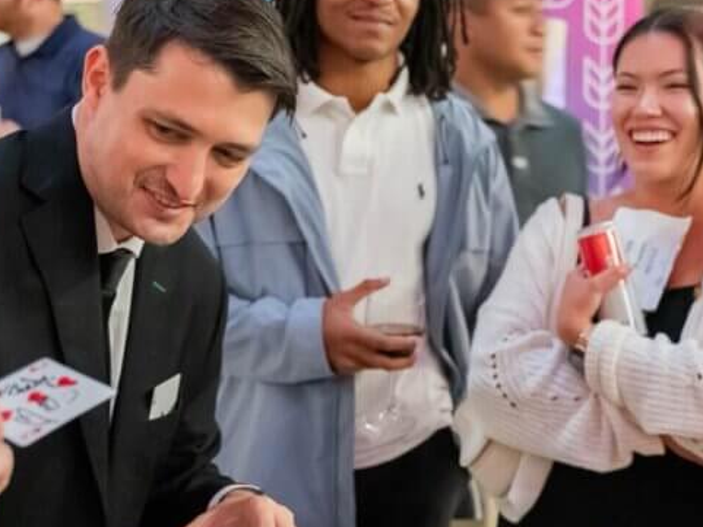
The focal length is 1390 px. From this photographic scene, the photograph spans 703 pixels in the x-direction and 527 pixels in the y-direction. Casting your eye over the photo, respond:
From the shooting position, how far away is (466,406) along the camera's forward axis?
2504 mm

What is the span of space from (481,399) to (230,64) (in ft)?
2.53

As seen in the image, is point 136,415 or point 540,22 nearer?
point 136,415

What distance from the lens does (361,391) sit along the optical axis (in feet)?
8.82

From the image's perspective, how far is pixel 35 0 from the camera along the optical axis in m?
4.84

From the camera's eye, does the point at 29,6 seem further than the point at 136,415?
Yes

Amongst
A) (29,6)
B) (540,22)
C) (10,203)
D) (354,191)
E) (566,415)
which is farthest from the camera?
(29,6)

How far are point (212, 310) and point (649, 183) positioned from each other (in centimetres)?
86

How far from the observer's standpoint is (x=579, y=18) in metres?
5.13

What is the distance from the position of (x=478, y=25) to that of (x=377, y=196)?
1.41m

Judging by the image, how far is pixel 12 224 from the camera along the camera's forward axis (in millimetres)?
1728

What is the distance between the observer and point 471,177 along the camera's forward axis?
2773 millimetres

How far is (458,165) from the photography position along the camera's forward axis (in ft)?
9.17

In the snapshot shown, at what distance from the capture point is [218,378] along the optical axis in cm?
209

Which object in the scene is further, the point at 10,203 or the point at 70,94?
the point at 70,94

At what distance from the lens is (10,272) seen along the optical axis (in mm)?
1708

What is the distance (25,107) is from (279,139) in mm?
2341

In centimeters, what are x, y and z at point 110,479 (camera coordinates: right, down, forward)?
(-32, 28, 182)

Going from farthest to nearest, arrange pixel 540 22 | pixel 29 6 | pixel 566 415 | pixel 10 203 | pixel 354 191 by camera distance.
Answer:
pixel 29 6 > pixel 540 22 > pixel 354 191 > pixel 566 415 > pixel 10 203

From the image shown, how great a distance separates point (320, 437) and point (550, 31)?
2882 millimetres

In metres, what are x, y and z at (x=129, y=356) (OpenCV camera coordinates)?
(-0.30, 0.13, 1.85)

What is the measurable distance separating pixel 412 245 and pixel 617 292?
55 centimetres

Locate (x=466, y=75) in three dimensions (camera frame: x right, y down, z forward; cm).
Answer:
(33, -53, 397)
